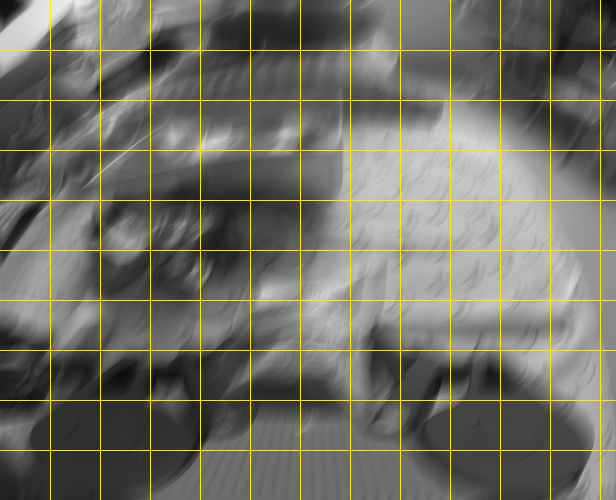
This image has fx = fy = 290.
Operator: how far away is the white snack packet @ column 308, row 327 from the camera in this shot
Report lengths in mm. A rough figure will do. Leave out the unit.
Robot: 119
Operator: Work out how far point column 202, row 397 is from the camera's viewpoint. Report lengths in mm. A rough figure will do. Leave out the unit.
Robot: 65
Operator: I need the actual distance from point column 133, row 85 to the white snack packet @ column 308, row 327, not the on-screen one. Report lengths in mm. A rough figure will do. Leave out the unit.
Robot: 939
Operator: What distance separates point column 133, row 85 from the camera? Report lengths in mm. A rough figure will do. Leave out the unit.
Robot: 629
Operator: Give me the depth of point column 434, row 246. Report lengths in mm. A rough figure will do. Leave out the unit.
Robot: 202
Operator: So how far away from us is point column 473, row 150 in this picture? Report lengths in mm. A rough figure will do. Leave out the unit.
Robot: 286
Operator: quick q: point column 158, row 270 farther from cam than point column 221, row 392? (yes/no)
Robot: yes
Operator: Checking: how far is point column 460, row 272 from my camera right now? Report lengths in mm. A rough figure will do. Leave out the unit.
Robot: 185
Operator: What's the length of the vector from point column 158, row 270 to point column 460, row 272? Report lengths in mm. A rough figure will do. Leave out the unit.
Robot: 222
